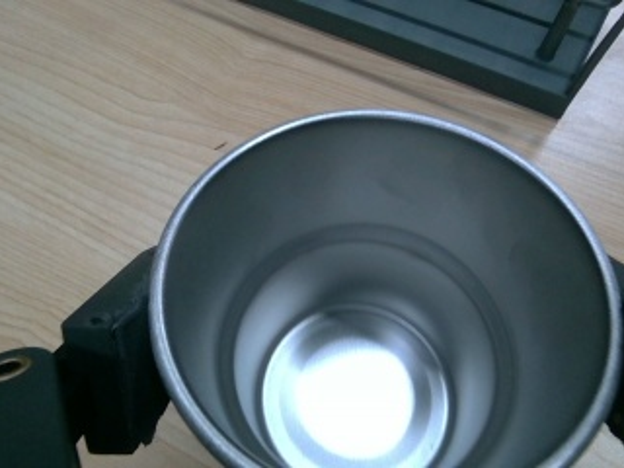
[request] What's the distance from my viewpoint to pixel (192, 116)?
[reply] About 210mm.
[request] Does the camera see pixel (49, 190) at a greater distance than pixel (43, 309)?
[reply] Yes.
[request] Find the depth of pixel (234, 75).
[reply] Maybe 224mm.
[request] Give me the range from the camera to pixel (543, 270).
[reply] Close to 78mm.
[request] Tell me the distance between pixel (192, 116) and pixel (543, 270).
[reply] Looks like 179mm.
